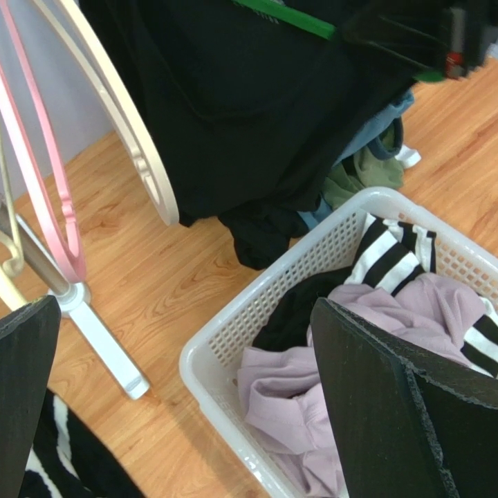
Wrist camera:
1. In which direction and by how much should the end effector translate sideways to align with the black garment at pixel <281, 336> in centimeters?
right 11.4
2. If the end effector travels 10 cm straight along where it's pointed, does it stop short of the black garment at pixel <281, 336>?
yes
